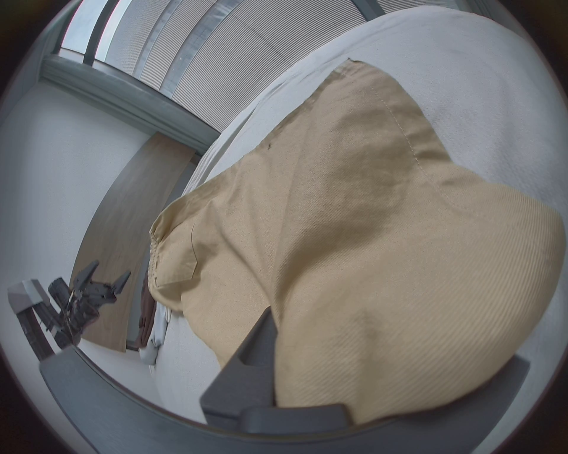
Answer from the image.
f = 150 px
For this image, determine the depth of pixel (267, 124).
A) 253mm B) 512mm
A
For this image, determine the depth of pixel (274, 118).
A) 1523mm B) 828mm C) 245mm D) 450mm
C
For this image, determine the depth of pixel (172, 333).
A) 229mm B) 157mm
A
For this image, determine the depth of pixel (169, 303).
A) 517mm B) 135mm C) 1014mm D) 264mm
D
